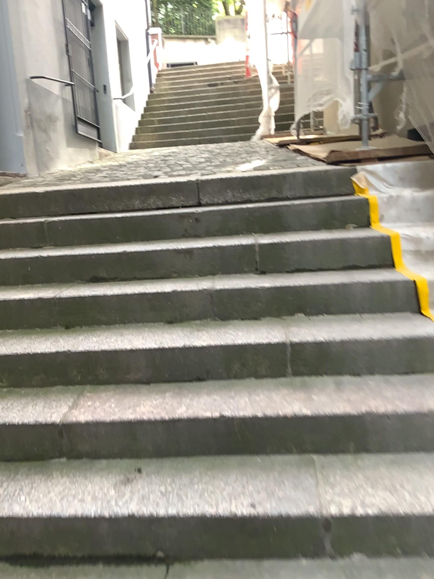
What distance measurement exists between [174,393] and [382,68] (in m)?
2.34

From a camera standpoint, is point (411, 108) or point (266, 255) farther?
point (411, 108)

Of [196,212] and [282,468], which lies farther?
[196,212]

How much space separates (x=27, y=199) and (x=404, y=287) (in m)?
2.31

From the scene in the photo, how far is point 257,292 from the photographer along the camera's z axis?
225 centimetres

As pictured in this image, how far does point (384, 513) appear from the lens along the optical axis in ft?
4.60

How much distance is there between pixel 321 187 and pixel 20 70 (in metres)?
3.22

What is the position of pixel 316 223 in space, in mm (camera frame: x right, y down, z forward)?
(569, -335, 2727)

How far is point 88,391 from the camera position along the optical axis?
1.97 metres

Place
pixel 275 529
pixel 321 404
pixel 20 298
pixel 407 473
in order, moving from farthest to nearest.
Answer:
pixel 20 298
pixel 321 404
pixel 407 473
pixel 275 529

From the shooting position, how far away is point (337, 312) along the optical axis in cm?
220

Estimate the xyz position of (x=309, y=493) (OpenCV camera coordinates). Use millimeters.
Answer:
(294, 659, 1511)

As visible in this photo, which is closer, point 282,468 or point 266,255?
point 282,468

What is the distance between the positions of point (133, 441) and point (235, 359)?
20.1 inches

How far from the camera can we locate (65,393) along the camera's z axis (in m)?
1.97

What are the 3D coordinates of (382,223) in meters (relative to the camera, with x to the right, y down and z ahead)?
(0.90, -0.32, 2.60)

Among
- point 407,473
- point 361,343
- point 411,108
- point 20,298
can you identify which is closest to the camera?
point 407,473

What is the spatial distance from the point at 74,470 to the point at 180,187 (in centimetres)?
183

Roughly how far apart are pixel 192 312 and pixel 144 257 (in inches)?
20.5

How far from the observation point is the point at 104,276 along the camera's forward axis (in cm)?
254

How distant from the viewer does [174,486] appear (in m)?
1.58

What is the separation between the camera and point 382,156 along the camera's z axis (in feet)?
10.3

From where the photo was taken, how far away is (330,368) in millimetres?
1941
